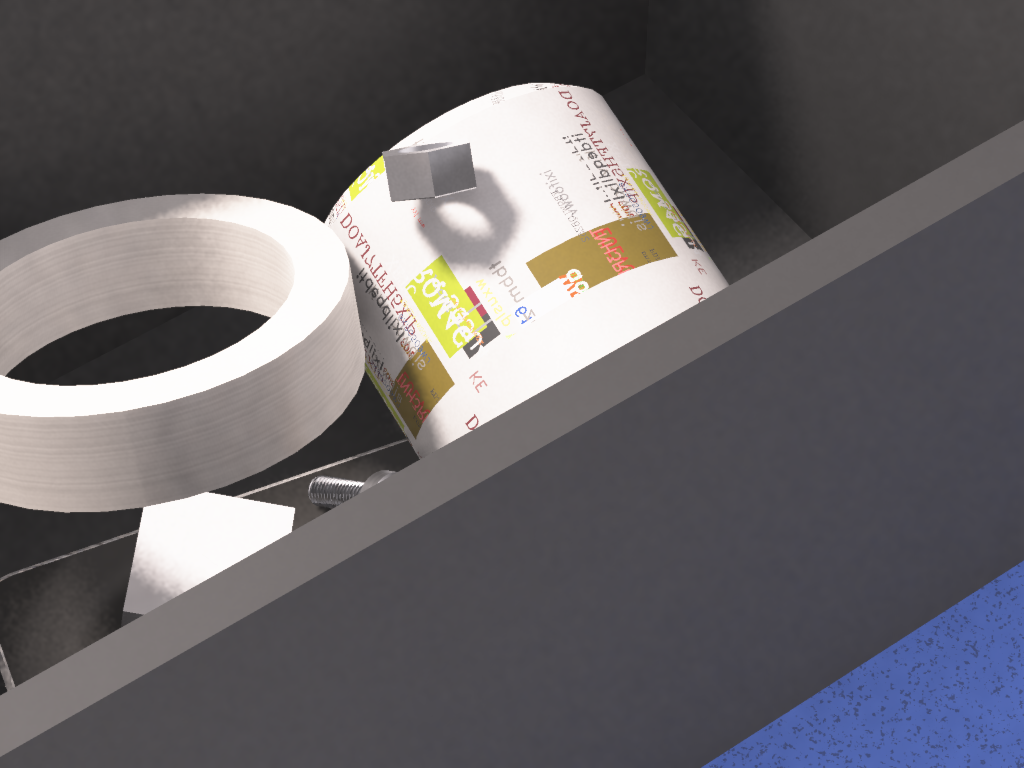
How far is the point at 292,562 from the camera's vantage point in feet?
1.44

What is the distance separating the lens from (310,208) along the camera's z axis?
0.69m

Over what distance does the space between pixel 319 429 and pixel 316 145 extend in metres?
0.14

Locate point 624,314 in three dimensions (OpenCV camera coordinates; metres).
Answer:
(0.025, -0.015, 0.564)

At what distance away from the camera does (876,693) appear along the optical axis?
0.62 m

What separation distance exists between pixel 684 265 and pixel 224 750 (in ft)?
0.58

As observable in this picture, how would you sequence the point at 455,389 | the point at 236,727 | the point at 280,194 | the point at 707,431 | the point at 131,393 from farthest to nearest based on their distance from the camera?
the point at 280,194 > the point at 455,389 > the point at 131,393 > the point at 707,431 > the point at 236,727

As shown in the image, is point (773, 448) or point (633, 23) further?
point (633, 23)

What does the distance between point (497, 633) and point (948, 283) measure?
0.375 feet

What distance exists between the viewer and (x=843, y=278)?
480mm

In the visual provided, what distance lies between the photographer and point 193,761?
45.7 cm

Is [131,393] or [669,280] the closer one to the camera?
[131,393]

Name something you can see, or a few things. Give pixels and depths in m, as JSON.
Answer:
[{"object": "nut", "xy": [429, 170], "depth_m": 0.553}]

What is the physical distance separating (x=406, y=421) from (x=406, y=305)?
0.03 m

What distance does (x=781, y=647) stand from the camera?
1.922ft

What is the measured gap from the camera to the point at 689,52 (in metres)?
0.71

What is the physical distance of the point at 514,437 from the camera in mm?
456

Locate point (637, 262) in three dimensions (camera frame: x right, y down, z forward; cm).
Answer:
(2.8, -2.7, 57.2)
